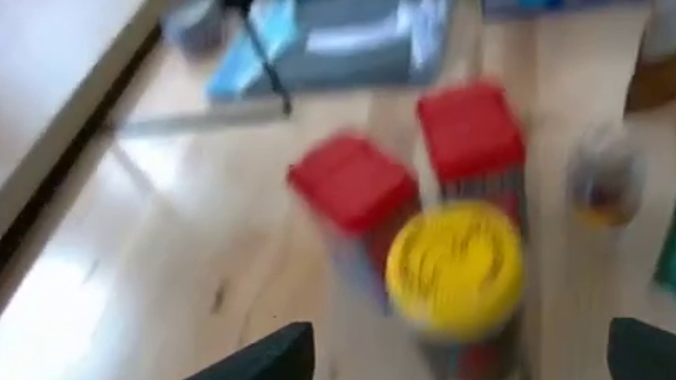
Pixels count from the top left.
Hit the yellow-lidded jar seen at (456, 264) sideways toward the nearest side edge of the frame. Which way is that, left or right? right
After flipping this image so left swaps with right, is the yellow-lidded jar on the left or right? left
